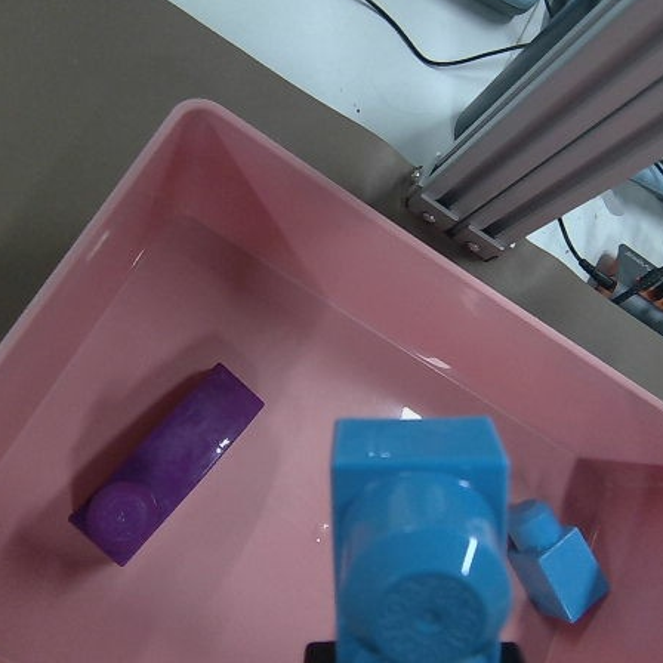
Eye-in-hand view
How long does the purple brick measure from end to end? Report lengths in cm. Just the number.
9.7
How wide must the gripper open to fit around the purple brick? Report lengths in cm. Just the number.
2.9
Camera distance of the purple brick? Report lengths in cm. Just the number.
27.8
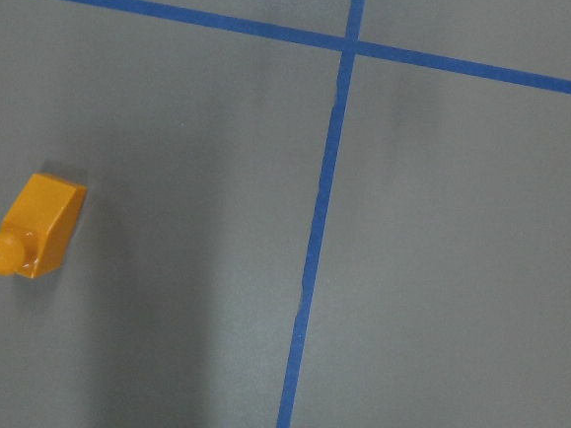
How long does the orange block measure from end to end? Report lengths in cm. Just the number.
6.7
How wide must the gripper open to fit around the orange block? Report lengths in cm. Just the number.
4.5
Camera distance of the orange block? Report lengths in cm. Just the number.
28.8
